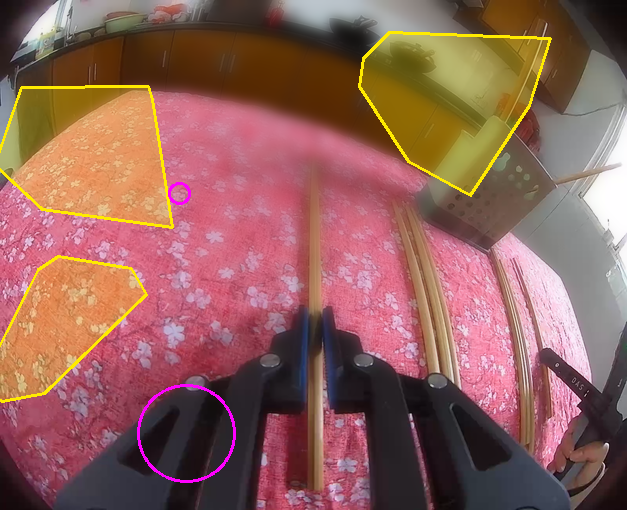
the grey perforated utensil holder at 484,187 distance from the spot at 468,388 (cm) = 19
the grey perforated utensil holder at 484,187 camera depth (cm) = 20
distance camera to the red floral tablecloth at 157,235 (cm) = 12
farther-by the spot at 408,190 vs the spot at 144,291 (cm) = 17
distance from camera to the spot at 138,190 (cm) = 14
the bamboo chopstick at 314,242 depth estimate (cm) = 16
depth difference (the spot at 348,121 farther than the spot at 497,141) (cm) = 100
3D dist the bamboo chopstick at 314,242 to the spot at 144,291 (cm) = 11
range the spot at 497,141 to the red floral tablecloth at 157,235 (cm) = 28
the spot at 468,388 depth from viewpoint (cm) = 13
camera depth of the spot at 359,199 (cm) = 22
